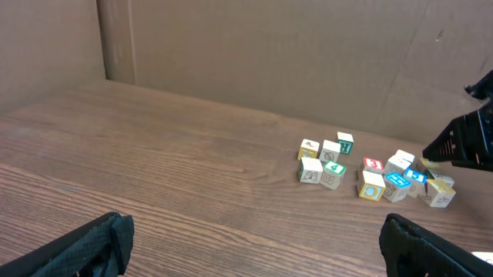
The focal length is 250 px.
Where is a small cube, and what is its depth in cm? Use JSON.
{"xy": [310, 169], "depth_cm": 38.6}
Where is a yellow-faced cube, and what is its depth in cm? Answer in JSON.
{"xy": [370, 185], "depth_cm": 37.2}
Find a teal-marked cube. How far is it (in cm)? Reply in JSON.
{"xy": [344, 138], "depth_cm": 48.8}
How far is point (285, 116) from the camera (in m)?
0.624
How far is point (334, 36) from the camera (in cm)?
53.6
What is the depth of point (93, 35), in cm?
68.7
